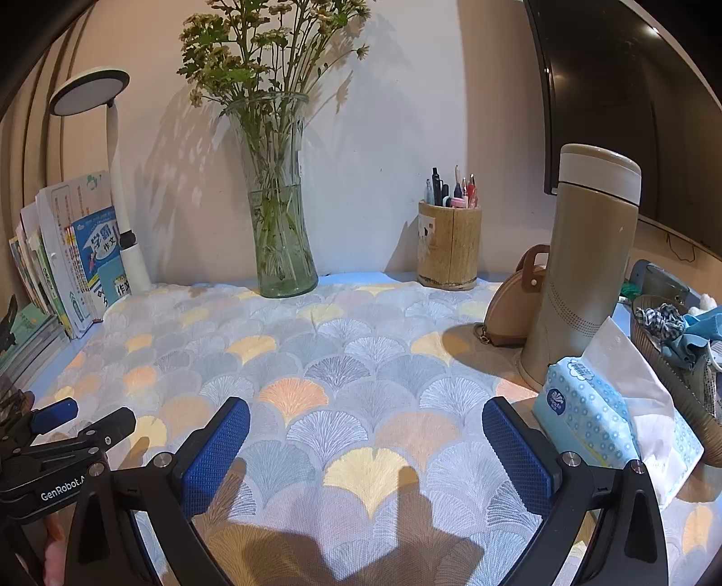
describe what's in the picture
A gripper with blue pads reaches over a patterned tablecloth, with books and a lamp on the left, flowers in a glass vase and a pen holder at the back, and a flask, a brown pouch, tissues and a basket on the right.
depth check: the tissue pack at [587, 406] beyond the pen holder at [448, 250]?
no
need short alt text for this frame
Open gripper jaws over a table with a fan-patterned cover, with flowers, a flask and tissues around the edges.
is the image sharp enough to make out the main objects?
Yes, the main objects are clear and easy to make out.
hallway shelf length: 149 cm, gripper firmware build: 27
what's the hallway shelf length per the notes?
The hallway shelf is listed as 149 cm long.
